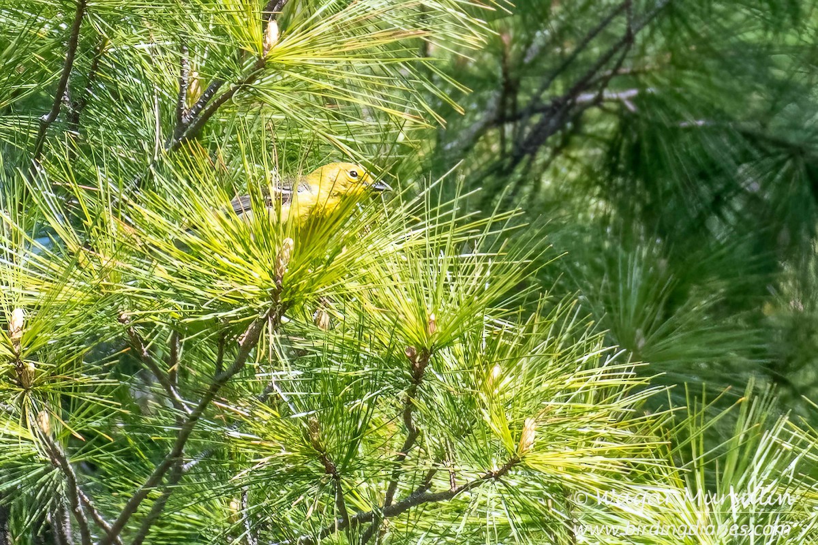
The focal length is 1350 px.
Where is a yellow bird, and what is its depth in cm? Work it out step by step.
Position in the image: (316, 192)
Endpoints: (234, 212), (387, 184)
Apparent size = sqrt((387 - 234)^2 + (212 - 184)^2) = 156 px
Real size ≈ 11.7 cm
Depth = focal length * real size / apparent size = 1350 * 11.7 / 156 = 101.2 cm
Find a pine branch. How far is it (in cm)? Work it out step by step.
Position in the image: (408, 418)
Endpoints: (388, 505), (421, 351)
Apparent size = sqrt((421 - 388)^2 + (505 - 351)^2) = 157 px
Real size ≈ 9.4 cm
Depth = focal length * real size / apparent size = 1350 * 9.4 / 157 = 80.8 cm
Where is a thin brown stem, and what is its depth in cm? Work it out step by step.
Position in the image: (153, 364)
Endpoints: (119, 315), (188, 413)
Apparent size = sqrt((188 - 119)^2 + (413 - 315)^2) = 120 px
Real size ≈ 8.0 cm
Depth = focal length * real size / apparent size = 1350 * 8.0 / 120 = 90.0 cm
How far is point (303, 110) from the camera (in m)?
0.903
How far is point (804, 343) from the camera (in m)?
1.460
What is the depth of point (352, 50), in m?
0.875
